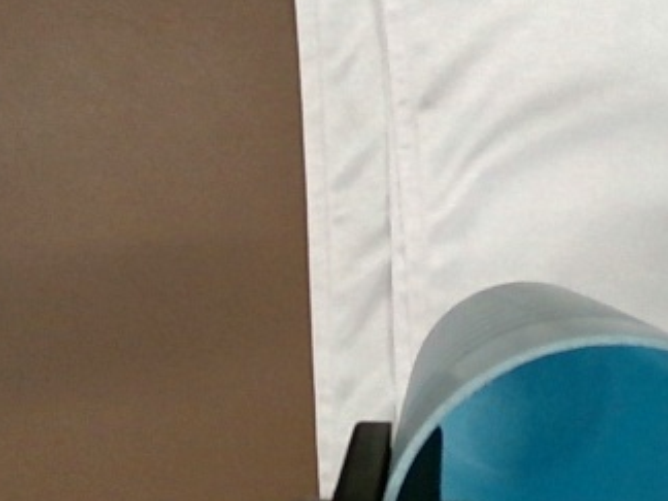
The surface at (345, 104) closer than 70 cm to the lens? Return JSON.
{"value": true}

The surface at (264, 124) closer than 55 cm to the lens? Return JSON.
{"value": true}

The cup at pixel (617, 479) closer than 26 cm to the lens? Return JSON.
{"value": true}

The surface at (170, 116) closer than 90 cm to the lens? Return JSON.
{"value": true}

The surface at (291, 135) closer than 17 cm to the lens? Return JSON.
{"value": false}

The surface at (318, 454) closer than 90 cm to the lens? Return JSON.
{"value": true}

